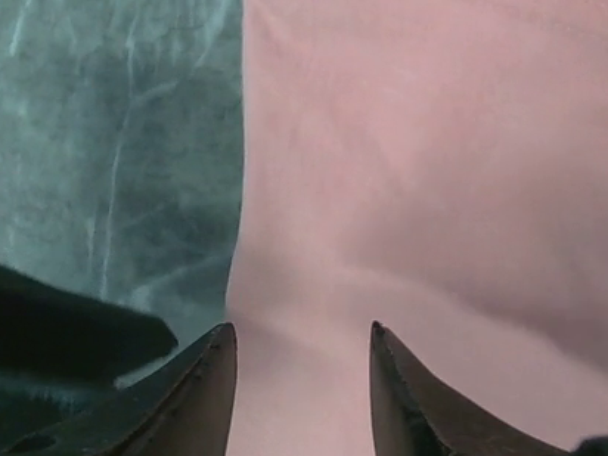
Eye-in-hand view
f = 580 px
Which is at less depth: the spot at pixel (25, 325) or the spot at pixel (145, 256)? -> The spot at pixel (25, 325).
Need the closer of the spot at pixel (98, 430) and the spot at pixel (166, 260) to the camera. -> The spot at pixel (98, 430).
From the camera, how far is the spot at pixel (34, 284)? Report lengths in cm. Don't use digits. -> Nineteen centimetres.
How far away does the spot at pixel (151, 49) sit from the point where this was shot? Report lengths in cm. Don't use digits. -> Twenty-three centimetres.
